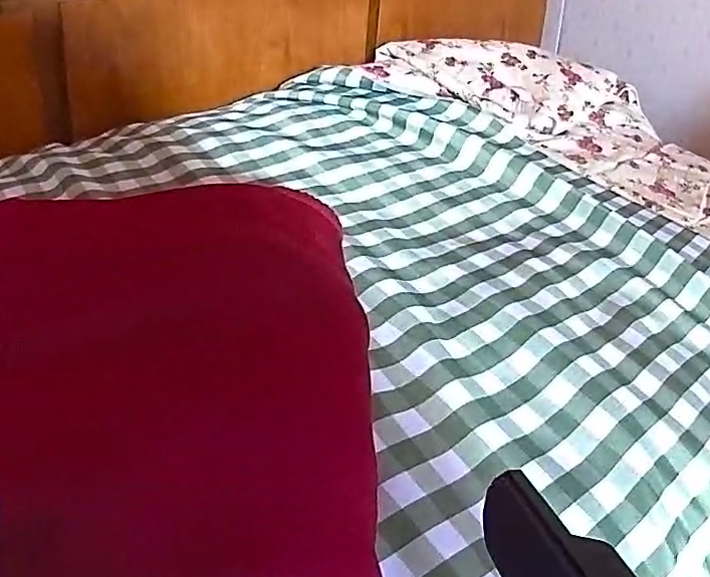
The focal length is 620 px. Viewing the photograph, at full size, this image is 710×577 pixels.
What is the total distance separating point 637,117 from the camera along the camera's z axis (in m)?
0.752

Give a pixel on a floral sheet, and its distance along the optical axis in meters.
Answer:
[619, 131], 0.718 meters

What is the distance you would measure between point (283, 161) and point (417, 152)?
12.9 cm

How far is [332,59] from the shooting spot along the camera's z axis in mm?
726

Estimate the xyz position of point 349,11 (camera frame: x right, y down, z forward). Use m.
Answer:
(0.004, -0.336, 0.709)

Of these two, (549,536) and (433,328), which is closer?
(549,536)

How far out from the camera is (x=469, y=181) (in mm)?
535

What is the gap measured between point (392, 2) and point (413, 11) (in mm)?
40

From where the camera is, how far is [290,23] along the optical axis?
2.186ft

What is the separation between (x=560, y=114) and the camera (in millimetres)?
690

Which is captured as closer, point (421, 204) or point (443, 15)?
point (421, 204)

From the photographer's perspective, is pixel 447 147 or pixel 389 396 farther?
pixel 447 147

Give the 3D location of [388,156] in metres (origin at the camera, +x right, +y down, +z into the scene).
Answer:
(0.032, -0.118, 0.552)

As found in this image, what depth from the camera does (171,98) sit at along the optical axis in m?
0.618

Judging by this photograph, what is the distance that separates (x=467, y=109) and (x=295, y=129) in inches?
7.14

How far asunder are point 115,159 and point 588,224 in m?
0.391

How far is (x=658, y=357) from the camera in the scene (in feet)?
1.163

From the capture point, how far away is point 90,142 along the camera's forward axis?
0.514 m
